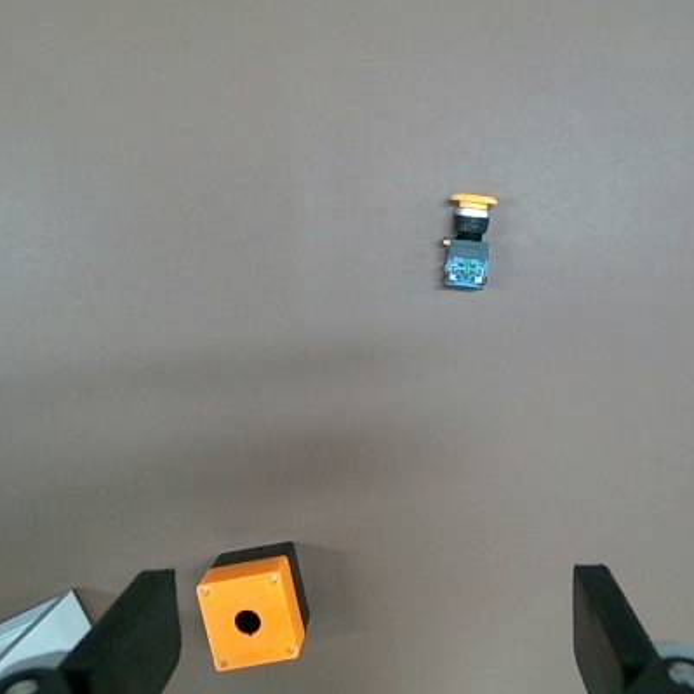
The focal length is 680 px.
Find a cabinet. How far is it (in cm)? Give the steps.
Location: (253, 604)
Endpoints: (243, 552), (261, 665)
Apparent size = √((261 - 243)² + (665 - 552)²) = 114 px
True size ≈ 9.6 cm
Distance from the camera = focal length · true size / apparent size = 680 · 9.6 / 114 = 57.3 cm
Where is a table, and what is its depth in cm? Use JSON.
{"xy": [373, 637], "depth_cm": 62.7}
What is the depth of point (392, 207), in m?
0.582
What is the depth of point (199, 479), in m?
0.610
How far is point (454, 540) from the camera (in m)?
0.615
